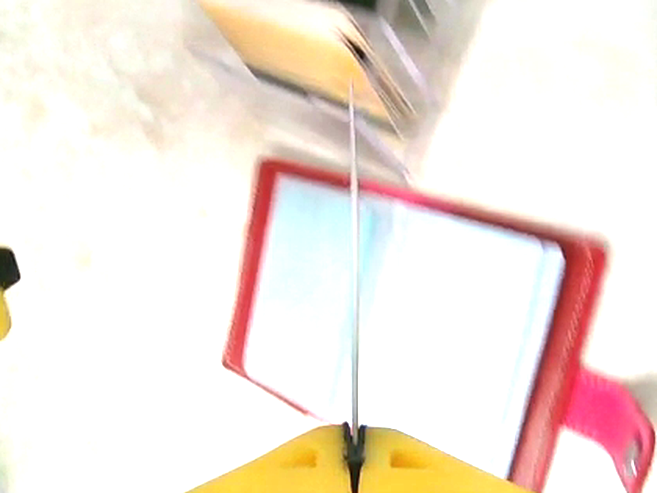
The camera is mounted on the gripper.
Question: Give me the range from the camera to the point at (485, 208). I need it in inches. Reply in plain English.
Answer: It's 8.9 inches away.

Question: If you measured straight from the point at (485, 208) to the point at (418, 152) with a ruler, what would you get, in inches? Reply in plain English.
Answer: That's roughly 1.5 inches.

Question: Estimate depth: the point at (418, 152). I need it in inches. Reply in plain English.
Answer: The camera is 9.6 inches from the point at (418, 152).

